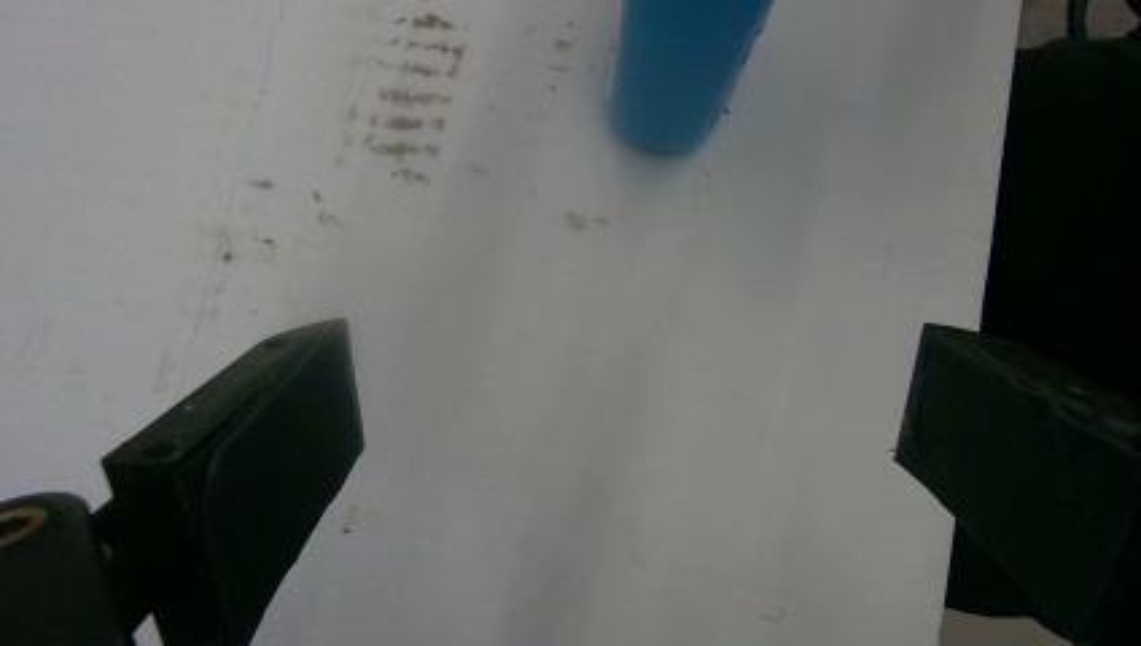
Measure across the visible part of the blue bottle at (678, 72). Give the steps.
Actual span ≈ 4.0 cm
Edge pixels: (614, 63), (733, 80)
Span in the image = √((733 − 614)² + (80 − 63)²) = 120 px
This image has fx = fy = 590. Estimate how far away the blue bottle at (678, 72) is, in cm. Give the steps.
Depth = focal length × actual span / span in the image = 590 × 4.0 / 120 = 19.7 cm
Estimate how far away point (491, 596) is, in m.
0.212
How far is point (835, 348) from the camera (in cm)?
22.5
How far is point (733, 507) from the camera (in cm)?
21.7
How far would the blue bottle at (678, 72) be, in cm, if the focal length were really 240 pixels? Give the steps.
Depth = focal length × actual span / span in the image = 240 × 4.0 / 120 = 8.0 cm
